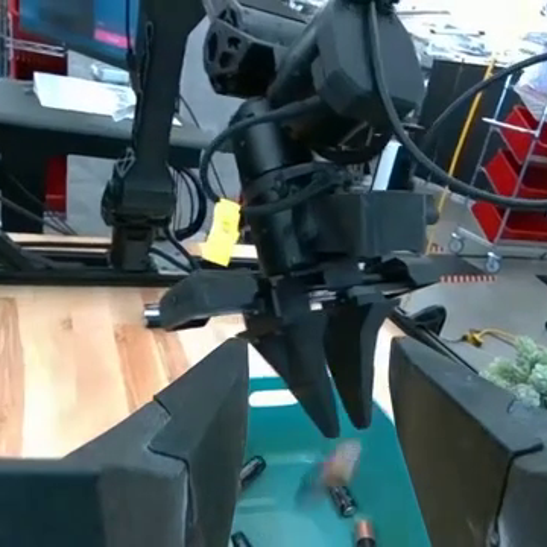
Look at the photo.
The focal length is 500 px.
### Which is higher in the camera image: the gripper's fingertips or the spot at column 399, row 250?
the spot at column 399, row 250

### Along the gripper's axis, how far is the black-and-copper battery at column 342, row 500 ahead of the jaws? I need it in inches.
8.0 inches

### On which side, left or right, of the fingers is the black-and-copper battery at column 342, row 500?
right

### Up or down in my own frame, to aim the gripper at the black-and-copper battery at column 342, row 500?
down

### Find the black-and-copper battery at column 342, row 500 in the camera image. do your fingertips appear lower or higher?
higher

